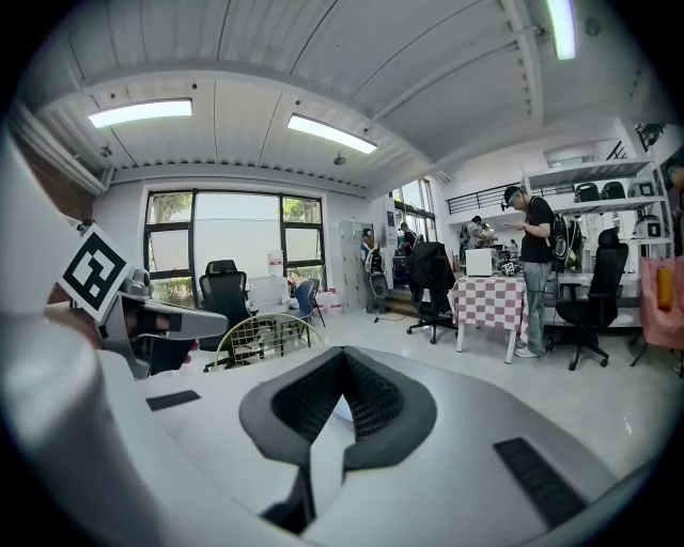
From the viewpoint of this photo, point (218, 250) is 2.45 m away.
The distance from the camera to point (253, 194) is 2.76 m.
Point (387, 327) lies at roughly 2.22 m from the camera.
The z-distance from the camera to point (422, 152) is 2.09 m.
